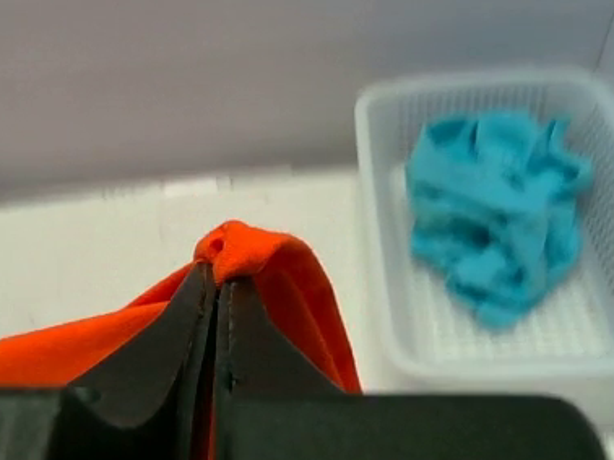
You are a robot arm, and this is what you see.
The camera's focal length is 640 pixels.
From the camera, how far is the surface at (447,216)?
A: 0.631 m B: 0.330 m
A: 0.631 m
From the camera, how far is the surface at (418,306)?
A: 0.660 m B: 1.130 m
A: 0.660 m
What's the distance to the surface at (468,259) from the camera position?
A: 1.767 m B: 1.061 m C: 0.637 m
C: 0.637 m
